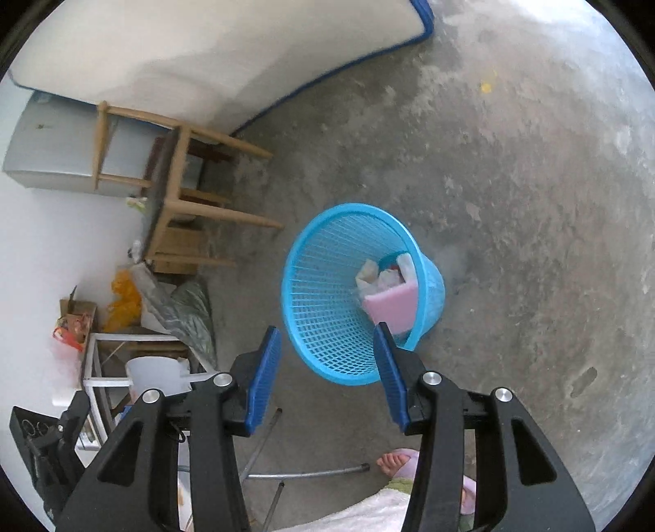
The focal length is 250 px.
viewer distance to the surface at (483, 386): 36.6 centimetres
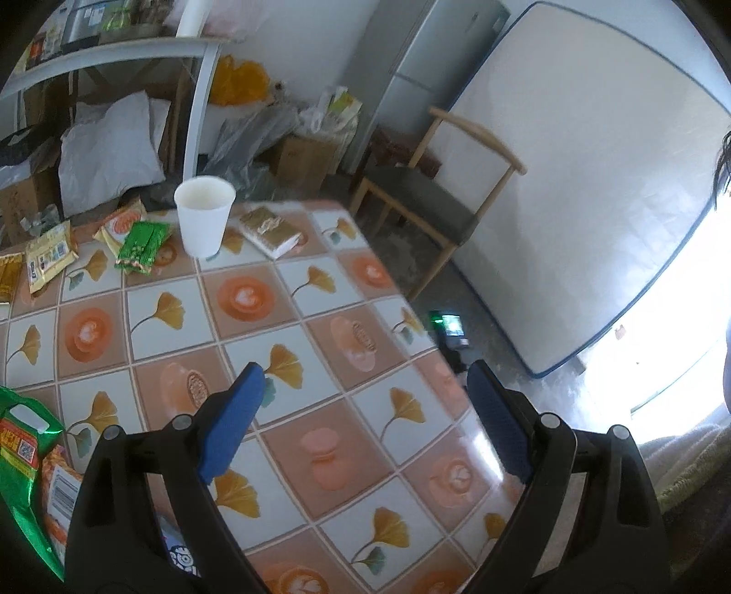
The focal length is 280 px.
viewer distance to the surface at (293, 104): 134.3 centimetres
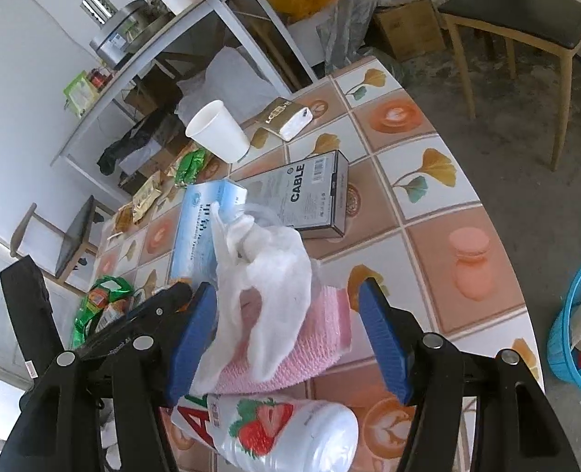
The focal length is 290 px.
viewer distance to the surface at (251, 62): 126.9 centimetres
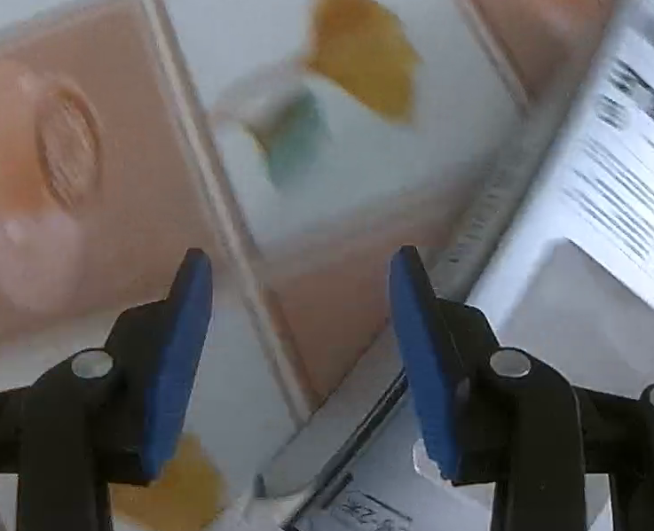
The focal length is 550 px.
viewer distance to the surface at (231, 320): 14.3 centimetres
